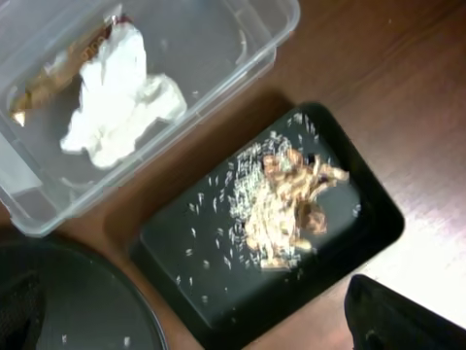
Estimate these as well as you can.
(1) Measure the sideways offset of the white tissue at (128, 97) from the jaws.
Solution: left by 7.0 cm
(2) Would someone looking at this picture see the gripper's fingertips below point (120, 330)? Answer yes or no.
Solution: no
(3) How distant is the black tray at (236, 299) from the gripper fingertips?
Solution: ~32.6 cm
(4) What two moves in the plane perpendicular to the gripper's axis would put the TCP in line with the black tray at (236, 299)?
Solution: right by 5.2 cm; down by 23.5 cm
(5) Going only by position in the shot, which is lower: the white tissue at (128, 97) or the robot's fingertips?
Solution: the robot's fingertips
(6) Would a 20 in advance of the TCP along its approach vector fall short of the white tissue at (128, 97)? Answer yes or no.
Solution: no
